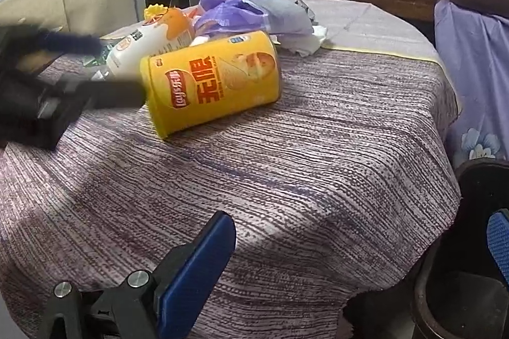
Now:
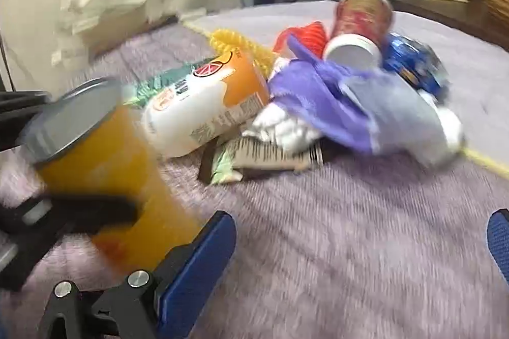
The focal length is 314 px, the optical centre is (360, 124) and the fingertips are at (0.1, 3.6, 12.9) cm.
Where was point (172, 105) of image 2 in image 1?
[130, 45]
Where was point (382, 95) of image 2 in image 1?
[271, 2]
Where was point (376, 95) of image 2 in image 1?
[267, 2]
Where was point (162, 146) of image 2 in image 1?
[126, 73]
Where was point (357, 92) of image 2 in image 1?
[254, 1]
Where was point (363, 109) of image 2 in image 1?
[259, 9]
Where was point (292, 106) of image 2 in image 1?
[212, 31]
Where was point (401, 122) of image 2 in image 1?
[285, 15]
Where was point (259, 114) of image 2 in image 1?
[190, 44]
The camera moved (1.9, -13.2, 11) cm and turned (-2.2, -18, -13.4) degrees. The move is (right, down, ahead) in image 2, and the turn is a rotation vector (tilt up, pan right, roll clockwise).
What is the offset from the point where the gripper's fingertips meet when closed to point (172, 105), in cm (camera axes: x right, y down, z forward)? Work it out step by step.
Match in image 1: (130, 45)
Lens distortion: too large to triangulate
Depth by eye ≈ 22.1 cm
Right of the camera ≈ -15.3 cm
Down from the camera ≈ -1.5 cm
From the fingertips = (right, down, depth) − fingertips = (-15.3, -1.5, 22.1) − (0.1, 3.6, 12.9) = (-15.4, -5.1, 9.2) cm
If I closed now, would that point be between the fingertips? no
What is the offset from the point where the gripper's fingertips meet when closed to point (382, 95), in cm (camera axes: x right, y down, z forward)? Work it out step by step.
Match in image 1: (271, 2)
Lens distortion: too large to triangulate
Depth by eye ≈ 20.2 cm
Right of the camera = (x − centre x) × depth ÷ focal length = (382 − 360) × 20.2 ÷ 314 = 1.4 cm
Down from the camera = (y − centre y) × depth ÷ focal length = (95 − 124) × 20.2 ÷ 314 = -1.9 cm
From the fingertips = (right, down, depth) − fingertips = (1.4, -1.9, 20.2) − (0.1, 3.6, 12.9) = (1.3, -5.5, 7.3) cm
If I closed now, would that point be between the fingertips? no
